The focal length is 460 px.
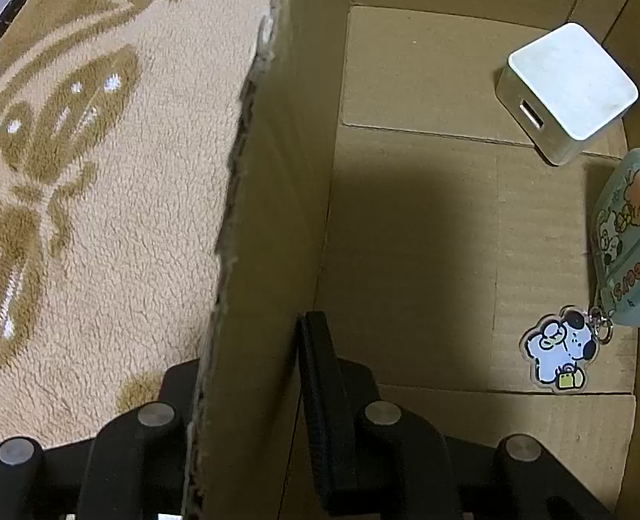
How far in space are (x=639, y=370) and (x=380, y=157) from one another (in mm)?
139

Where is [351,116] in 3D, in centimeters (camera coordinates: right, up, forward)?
(1.4, 5.9, 18.4)

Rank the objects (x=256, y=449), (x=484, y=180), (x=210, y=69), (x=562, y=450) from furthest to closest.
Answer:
(x=210, y=69), (x=484, y=180), (x=562, y=450), (x=256, y=449)

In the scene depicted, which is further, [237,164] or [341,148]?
[341,148]

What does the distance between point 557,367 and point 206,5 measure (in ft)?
0.819

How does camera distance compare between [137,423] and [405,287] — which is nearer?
[137,423]

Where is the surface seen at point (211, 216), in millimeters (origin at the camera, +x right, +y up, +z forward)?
(-45, 18, 190)

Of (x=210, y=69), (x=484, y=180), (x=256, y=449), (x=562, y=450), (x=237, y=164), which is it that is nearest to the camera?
(x=237, y=164)

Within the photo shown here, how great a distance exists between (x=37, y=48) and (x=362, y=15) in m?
0.233

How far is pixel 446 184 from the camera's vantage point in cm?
17.5

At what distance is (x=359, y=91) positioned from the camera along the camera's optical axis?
0.187 meters

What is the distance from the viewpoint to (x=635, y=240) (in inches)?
4.98

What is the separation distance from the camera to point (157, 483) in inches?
2.60

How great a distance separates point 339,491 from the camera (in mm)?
68

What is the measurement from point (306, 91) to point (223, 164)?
98 mm

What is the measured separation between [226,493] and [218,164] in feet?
0.491

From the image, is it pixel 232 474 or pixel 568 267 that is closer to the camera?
pixel 232 474

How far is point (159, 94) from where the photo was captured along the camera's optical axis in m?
0.213

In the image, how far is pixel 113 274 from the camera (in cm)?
19.1

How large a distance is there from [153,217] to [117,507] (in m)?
0.156

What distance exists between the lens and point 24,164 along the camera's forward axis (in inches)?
8.86

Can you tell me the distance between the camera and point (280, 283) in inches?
3.83

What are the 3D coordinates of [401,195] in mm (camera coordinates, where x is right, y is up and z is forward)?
(32, 25, 176)
